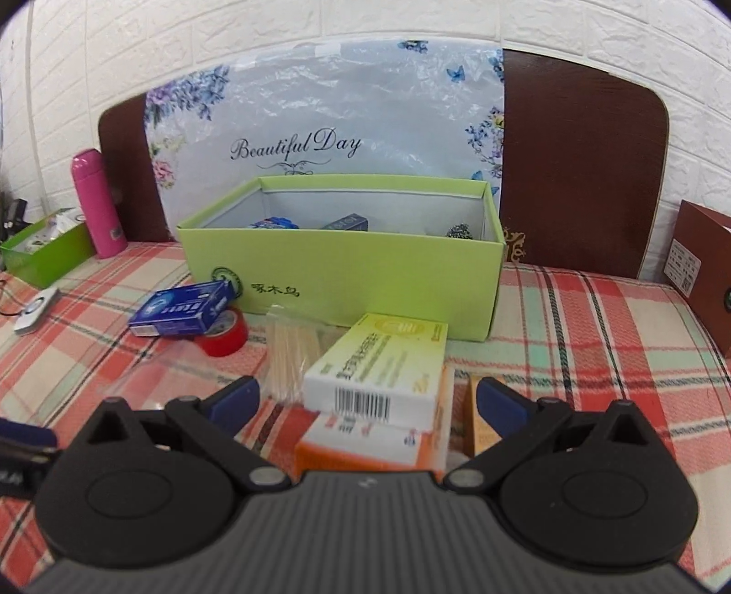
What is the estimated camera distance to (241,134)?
370 millimetres

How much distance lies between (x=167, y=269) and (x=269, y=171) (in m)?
0.19

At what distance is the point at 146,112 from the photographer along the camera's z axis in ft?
1.23

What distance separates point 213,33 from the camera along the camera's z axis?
0.32m

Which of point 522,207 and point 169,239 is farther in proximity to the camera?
point 169,239

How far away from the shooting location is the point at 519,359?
247mm

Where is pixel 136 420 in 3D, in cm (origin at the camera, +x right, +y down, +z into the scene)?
(-5.9, 3.1, 6.8)

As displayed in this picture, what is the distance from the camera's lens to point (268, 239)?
10.00 inches

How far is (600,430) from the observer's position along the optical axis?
65 millimetres

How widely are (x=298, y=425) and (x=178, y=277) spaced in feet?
0.90

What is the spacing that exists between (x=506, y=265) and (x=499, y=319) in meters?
0.11

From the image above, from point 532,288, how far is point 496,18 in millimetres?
300

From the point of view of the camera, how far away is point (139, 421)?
0.222 feet

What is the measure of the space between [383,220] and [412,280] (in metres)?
0.16

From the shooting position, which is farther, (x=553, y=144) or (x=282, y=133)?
(x=282, y=133)

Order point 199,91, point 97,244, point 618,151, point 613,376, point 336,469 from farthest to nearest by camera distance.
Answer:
1. point 97,244
2. point 199,91
3. point 618,151
4. point 613,376
5. point 336,469

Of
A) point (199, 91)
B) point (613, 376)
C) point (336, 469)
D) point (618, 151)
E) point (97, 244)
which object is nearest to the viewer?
point (336, 469)

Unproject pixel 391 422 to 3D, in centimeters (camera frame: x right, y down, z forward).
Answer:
(1.2, 5.9, 15.4)

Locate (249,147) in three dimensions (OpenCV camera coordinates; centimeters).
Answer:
(-14.7, -18.8, 37.9)

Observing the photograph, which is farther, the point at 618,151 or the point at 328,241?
the point at 618,151

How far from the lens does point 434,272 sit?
0.23 m

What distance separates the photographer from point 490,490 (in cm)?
5.6

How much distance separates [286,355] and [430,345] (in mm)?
106
